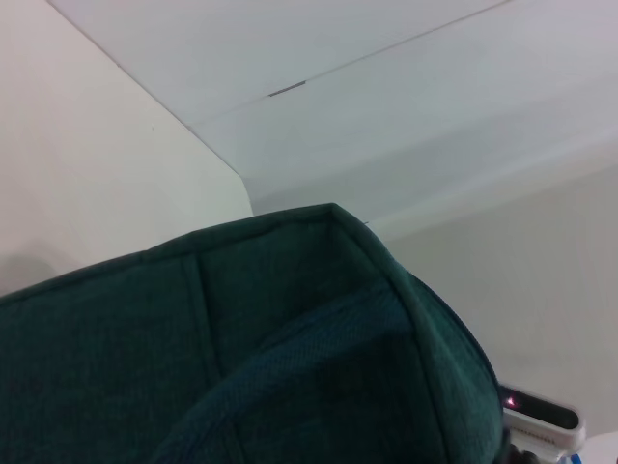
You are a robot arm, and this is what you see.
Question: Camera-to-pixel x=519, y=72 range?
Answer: Approximately 74 cm.

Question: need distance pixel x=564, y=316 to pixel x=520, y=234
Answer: It's about 22 cm.

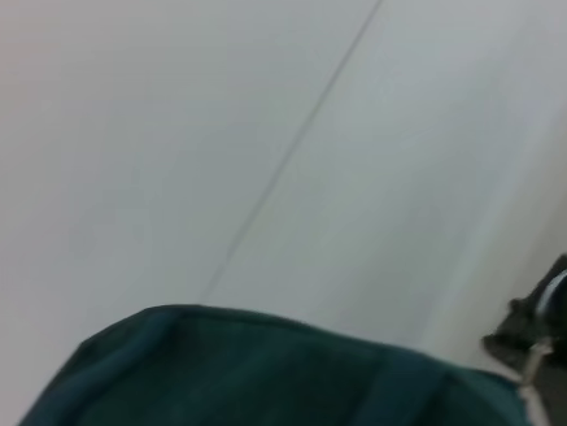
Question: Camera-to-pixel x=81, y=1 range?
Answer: Approximately 49 cm.

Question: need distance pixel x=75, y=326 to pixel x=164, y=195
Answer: It's about 12 cm.

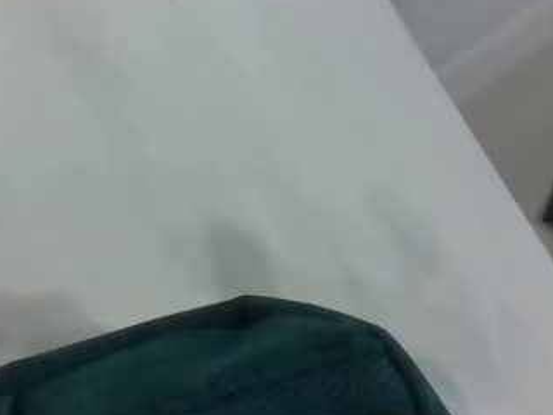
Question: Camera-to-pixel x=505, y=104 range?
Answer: Approximately 163 cm.

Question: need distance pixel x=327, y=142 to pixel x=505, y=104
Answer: It's about 96 cm.

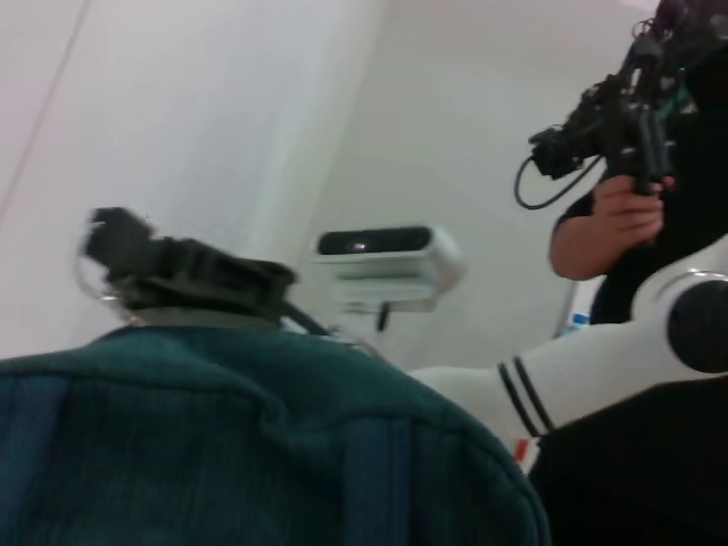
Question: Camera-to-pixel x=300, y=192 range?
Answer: Approximately 141 cm.

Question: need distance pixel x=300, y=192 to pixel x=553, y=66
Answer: It's about 62 cm.

